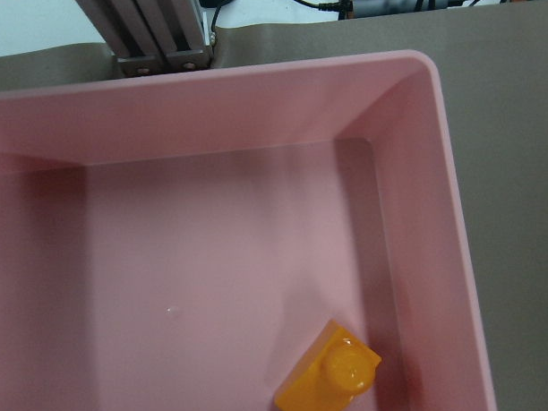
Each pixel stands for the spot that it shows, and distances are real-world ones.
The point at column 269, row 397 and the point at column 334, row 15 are 14 inches apart.
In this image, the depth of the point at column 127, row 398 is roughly 11 inches.
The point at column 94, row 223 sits 12 inches from the camera.
